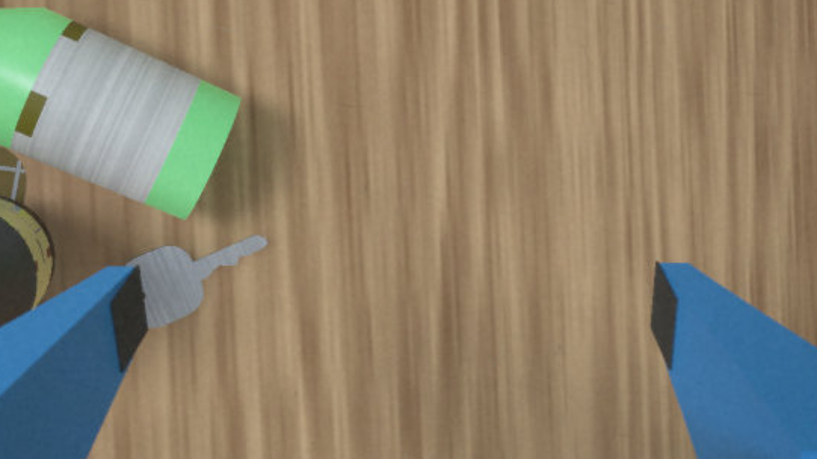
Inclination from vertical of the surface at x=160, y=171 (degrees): 62
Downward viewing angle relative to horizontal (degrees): 73
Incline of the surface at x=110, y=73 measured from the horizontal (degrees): 29
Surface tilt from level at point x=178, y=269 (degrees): 0
